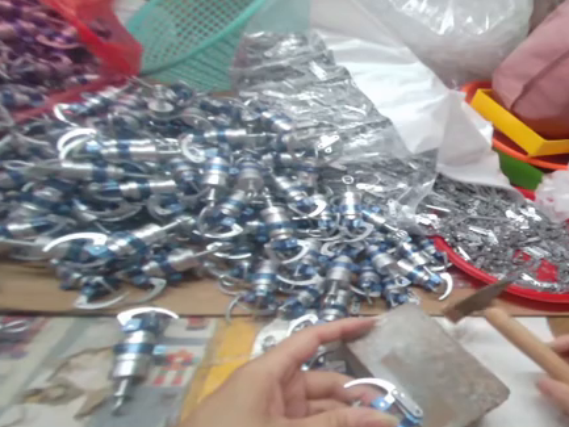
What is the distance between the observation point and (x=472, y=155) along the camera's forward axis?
0.435 m

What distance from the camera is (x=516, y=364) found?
28.8cm

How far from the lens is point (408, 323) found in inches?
10.90

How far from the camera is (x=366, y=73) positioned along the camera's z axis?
1.482 feet

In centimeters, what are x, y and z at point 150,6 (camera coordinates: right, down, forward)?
(-16.4, -38.6, 72.1)

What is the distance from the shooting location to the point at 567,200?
1.400 ft

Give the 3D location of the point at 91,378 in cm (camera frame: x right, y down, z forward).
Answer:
(-10.3, 13.1, 31.3)

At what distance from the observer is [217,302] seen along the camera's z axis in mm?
354

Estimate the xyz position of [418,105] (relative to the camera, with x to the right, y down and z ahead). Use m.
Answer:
(0.143, -0.162, 0.452)

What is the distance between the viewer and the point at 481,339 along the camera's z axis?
319mm

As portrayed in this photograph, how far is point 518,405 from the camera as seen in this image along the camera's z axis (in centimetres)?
26.3

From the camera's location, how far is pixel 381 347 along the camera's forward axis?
0.262 meters
